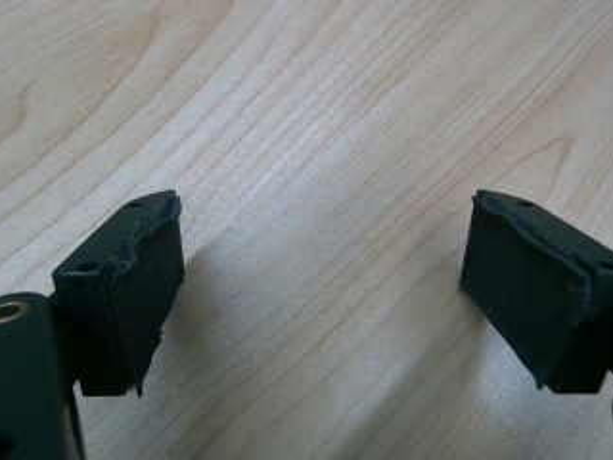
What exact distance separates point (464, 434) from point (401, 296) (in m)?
0.033

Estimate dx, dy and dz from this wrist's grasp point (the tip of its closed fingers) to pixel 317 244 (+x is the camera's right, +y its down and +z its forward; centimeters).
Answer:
(0.1, 0.8, 0.1)

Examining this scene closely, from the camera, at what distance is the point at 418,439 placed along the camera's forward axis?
9.0 centimetres

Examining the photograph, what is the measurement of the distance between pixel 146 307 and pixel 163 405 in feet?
0.096

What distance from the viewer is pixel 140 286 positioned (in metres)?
0.073

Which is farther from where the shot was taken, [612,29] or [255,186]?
[612,29]

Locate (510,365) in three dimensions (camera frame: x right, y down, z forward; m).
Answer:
(0.047, 0.031, 0.097)

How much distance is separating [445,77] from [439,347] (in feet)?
0.279

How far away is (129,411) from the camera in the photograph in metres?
0.090

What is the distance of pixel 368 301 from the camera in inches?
4.04

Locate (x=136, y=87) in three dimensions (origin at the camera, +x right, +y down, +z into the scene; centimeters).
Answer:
(-5.3, -4.5, 12.9)

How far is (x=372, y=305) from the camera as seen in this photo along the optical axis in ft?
0.335

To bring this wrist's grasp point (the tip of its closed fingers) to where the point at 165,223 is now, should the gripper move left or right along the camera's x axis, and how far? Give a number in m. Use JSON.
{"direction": "left", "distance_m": 0.030}

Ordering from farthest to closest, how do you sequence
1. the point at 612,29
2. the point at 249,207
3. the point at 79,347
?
the point at 612,29, the point at 249,207, the point at 79,347

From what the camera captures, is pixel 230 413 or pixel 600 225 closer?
pixel 230 413

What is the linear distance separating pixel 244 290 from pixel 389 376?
40mm

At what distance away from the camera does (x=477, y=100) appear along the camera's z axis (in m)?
0.130

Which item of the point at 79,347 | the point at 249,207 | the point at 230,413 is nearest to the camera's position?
the point at 79,347

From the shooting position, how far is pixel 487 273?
8.7 cm

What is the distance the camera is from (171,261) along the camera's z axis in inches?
3.48

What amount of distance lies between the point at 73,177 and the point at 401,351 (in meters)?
0.099

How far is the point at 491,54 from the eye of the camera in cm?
13.8

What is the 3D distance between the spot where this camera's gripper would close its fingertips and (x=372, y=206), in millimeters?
17

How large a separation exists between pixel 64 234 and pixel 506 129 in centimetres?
12.9

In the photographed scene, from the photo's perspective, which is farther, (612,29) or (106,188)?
(612,29)

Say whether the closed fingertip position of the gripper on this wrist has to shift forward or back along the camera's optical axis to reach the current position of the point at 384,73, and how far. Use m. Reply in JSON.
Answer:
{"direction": "forward", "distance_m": 0.026}

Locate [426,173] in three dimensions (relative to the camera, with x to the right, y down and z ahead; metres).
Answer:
(0.034, -0.016, 0.118)
